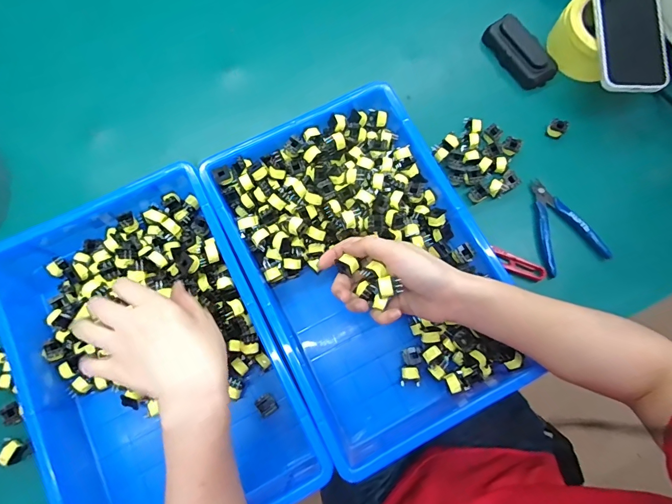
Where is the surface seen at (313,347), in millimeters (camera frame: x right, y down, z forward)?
(-26, 109, 445)

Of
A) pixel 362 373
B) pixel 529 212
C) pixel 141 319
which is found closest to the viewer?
pixel 141 319

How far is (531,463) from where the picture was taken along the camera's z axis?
0.458 meters

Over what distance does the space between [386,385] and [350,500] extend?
0.204 meters

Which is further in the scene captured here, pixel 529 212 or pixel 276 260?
pixel 529 212

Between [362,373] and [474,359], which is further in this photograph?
[362,373]

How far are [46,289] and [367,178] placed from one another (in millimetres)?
405

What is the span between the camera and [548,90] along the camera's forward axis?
534 millimetres

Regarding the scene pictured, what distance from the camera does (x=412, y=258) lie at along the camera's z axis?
33.2cm

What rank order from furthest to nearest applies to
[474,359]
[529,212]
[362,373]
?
[529,212] → [362,373] → [474,359]

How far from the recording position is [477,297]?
329 millimetres

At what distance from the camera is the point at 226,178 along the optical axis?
1.449 ft

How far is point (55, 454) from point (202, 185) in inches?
11.83

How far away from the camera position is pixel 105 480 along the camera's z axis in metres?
0.411

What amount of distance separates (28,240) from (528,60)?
646 millimetres

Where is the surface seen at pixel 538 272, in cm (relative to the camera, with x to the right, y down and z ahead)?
(24.1, 2.4, 46.2)

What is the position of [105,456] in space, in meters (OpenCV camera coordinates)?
(-0.250, 0.223, 0.423)

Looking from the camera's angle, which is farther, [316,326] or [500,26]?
[500,26]

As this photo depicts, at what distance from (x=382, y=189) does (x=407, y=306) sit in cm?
13.9

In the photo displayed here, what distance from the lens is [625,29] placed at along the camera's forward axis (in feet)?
1.634

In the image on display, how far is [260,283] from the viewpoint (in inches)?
15.86

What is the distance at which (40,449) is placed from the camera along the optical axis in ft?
1.199

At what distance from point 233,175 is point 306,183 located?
0.083m
